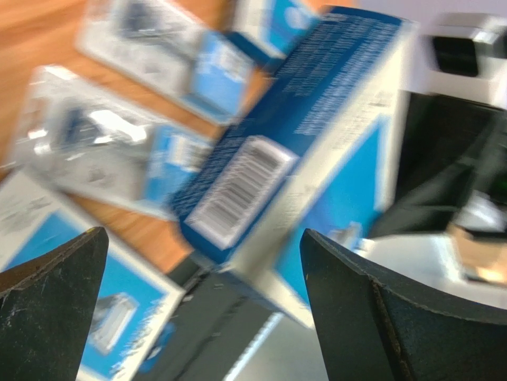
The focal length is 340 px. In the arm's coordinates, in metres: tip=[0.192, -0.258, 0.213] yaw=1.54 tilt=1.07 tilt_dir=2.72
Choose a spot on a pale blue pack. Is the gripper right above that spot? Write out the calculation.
Pale blue pack: at (300, 165)
Going straight down, the gripper lands at: (76, 225)
Gap right in the picture ≈ 0.030 m
Gap up in the picture ≈ 0.032 m
Picture right, in the arm's axes = (cos(yaw), sin(yaw)) = (cos(1.54), sin(1.54)) = (0.031, 1.000)
Picture up, in the arm's axes = (-sin(yaw), cos(yaw)) = (-1.000, 0.031)
Move = gap right · picture right + gap up · picture up = 0.030 · (0.031, 1.000) + 0.032 · (-1.000, 0.031) = (-0.031, 0.031) m
Target = tip + move = (0.192, -0.258) + (-0.031, 0.031) = (0.161, -0.227) m
Distance to move = √((-0.031)² + 0.031²) = 0.044 m
Lined up (within 0.02 m)? 0.044 ≥ 0.02, so no
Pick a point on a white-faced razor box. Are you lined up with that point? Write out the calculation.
White-faced razor box: at (26, 220)
Going straight down, the gripper lands at: (76, 225)
Gap right in the picture ≈ -0.047 m
Gap up in the picture ≈ 0.006 m
Picture right, in the arm's axes = (cos(yaw), sin(yaw)) = (cos(1.54), sin(1.54)) = (0.031, 1.000)
Picture up, in the arm's axes = (-sin(yaw), cos(yaw)) = (-1.000, 0.031)
Move = gap right · picture right + gap up · picture up = -0.047 · (0.031, 1.000) + 0.006 · (-1.000, 0.031) = (-0.007, -0.047) m
Target = tip + move = (0.192, -0.258) + (-0.007, -0.047) = (0.185, -0.305) m
Distance to move = √((-0.007)² + (-0.047)²) = 0.048 m
Lined up (within 0.02 m)? 0.048 ≥ 0.02, so no
